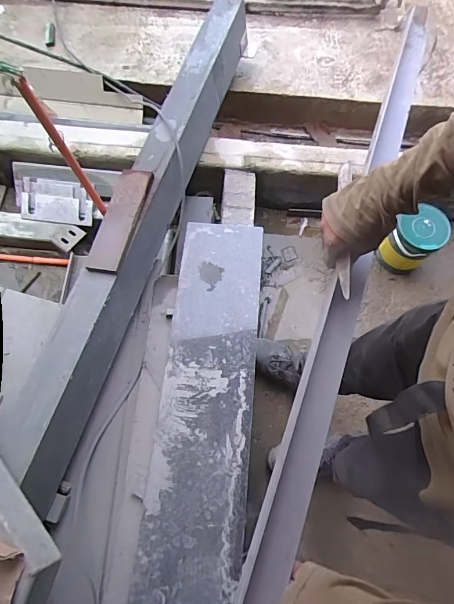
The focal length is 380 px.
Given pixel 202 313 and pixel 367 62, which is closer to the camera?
pixel 202 313

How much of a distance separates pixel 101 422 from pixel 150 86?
1.202m

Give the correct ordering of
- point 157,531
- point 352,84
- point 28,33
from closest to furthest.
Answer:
point 157,531
point 28,33
point 352,84

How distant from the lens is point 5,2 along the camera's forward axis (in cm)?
136.1

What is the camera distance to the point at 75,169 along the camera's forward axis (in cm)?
89.5

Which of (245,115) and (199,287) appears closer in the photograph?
(199,287)

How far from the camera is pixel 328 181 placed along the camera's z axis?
1.356 metres

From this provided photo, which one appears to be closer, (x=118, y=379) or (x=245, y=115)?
(x=118, y=379)

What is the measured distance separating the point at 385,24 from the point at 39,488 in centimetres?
210.2

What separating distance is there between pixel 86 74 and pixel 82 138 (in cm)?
30.0

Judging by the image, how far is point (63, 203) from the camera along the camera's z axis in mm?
1274

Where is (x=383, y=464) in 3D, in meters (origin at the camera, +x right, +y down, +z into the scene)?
(0.231, 0.241, 0.562)

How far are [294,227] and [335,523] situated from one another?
101.6 centimetres

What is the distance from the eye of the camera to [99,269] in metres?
0.939

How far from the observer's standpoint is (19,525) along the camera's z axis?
27.42 inches

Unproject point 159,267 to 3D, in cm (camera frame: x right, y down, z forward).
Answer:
(-20.5, -10.5, 116.0)

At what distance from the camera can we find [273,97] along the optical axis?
1.477 metres

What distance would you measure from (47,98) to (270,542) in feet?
5.002

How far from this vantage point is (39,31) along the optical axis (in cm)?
137.6

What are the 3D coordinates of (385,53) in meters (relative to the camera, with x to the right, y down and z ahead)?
(0.674, -1.062, 1.619)

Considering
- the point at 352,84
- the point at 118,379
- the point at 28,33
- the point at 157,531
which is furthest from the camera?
the point at 352,84

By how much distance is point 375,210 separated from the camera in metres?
0.473

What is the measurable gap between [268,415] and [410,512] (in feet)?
2.350
